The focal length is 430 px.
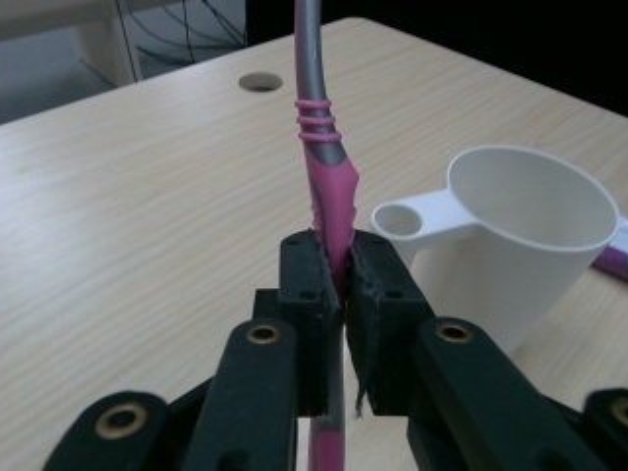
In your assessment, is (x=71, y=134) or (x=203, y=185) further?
(x=71, y=134)

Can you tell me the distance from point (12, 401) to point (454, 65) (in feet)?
1.817

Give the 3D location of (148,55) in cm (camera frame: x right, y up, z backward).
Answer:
(-74.3, 80.4, -187.3)

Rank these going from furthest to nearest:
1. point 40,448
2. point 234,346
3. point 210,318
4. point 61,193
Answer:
1. point 61,193
2. point 210,318
3. point 40,448
4. point 234,346

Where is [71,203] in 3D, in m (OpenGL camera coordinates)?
(-0.184, 0.025, -0.315)

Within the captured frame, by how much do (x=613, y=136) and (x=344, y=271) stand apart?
18.51 inches

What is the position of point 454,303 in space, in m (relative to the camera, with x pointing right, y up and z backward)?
(0.070, -0.034, -0.217)

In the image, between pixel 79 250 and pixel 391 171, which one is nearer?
pixel 79 250

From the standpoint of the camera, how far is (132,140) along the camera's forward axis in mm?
379

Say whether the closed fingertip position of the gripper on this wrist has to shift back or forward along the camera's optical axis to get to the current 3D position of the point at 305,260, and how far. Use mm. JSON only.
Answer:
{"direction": "back", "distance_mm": 25}

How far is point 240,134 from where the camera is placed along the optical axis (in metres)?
0.397

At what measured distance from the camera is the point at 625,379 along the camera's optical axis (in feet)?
0.809

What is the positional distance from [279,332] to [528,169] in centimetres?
20.0

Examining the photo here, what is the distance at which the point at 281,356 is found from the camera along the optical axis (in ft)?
0.214

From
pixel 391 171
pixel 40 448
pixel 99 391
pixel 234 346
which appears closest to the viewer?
pixel 234 346

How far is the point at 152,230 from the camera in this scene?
0.301 m

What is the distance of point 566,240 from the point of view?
0.224 meters

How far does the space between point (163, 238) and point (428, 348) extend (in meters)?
0.261

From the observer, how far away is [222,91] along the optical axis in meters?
0.456

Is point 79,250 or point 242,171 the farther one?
point 242,171

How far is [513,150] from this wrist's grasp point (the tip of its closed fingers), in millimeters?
153

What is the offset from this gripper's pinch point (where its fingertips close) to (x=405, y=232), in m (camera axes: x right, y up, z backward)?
(0.033, 0.009, -0.068)

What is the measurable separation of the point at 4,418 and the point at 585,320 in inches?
13.14

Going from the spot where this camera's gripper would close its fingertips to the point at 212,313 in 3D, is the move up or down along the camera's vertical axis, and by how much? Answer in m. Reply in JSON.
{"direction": "down", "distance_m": 0.039}

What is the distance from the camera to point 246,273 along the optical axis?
0.917ft

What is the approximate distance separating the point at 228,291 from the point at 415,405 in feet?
0.674

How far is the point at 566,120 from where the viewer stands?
0.459 m
